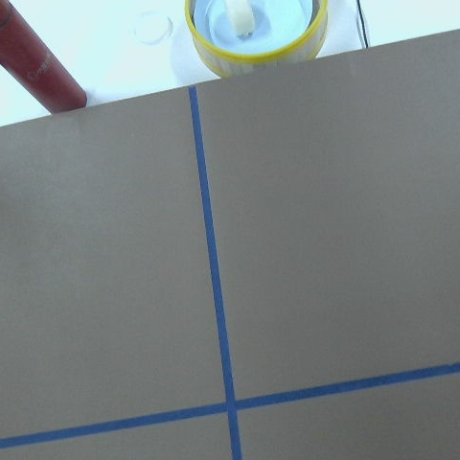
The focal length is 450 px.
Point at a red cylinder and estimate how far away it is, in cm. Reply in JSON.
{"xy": [22, 57], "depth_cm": 50.4}
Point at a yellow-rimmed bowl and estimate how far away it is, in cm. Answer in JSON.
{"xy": [257, 29], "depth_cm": 59.4}
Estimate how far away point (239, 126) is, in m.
0.543
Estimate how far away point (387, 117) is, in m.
0.531
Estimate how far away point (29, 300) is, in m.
0.504
